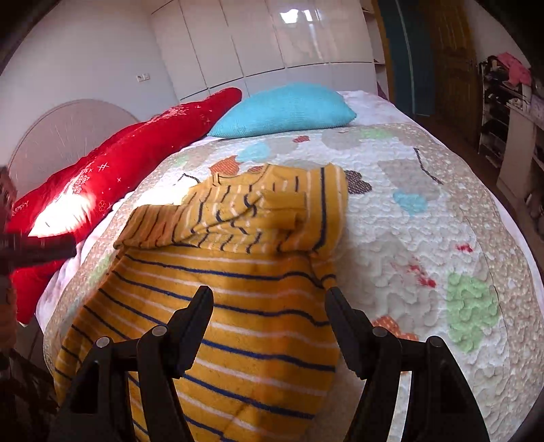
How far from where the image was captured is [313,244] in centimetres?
21.2

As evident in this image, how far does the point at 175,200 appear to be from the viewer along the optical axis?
1.428 feet

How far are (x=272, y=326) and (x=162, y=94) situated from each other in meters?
2.43

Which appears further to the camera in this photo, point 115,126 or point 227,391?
point 115,126

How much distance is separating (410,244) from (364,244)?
0.06m

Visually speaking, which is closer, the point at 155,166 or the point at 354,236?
the point at 354,236

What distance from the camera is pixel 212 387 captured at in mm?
141

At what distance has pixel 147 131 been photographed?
2.002ft

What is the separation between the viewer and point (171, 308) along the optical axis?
8.48 inches

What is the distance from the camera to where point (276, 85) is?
1636 millimetres

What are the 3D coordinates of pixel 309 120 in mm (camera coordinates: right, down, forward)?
(111, -303, 491)

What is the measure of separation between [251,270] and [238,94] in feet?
4.13

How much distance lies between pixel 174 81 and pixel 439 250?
263.7 centimetres

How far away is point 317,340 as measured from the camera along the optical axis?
15.4 cm

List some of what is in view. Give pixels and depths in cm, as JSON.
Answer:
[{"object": "patterned quilt", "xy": [407, 238], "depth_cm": 21.0}]

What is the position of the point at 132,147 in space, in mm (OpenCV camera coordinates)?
(-463, -297, 556)

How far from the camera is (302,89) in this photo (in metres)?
0.49

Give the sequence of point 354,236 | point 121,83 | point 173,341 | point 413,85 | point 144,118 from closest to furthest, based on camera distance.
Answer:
point 173,341, point 354,236, point 121,83, point 144,118, point 413,85
